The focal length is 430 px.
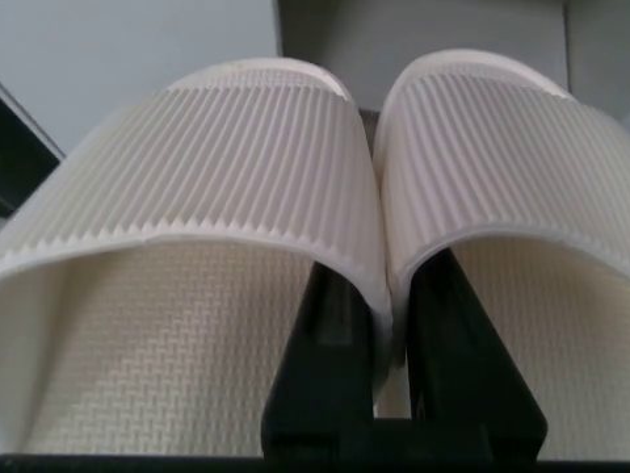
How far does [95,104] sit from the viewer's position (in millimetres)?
367

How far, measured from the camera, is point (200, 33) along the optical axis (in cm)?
29.2

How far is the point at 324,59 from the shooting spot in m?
0.482

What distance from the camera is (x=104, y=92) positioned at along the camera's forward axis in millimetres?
354

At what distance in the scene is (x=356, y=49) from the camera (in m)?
0.485

